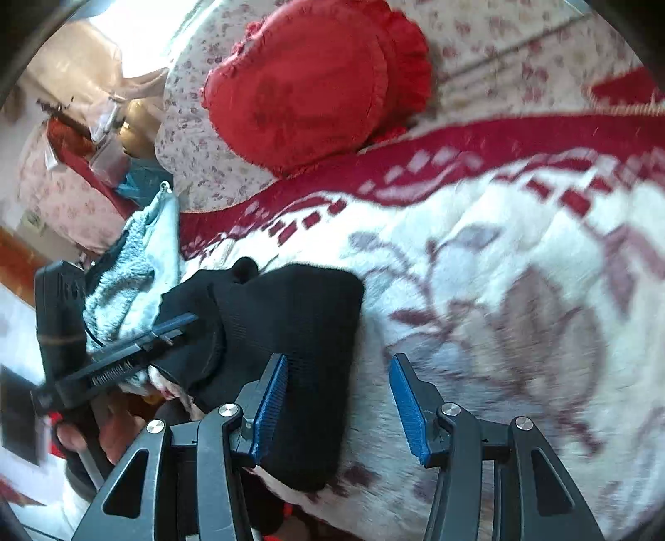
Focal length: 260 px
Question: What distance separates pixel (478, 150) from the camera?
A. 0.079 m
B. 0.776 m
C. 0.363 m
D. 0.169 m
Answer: D

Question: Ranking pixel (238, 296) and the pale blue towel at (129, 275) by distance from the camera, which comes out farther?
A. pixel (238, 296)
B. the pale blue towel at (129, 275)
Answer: B

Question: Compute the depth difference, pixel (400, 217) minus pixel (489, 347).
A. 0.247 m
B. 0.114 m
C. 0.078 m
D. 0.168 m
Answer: C

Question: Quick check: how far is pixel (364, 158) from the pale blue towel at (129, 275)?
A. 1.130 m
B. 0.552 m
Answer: B

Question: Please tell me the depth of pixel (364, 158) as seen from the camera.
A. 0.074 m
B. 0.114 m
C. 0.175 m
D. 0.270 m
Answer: D

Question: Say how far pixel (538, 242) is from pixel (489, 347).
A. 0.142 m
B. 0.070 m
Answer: B

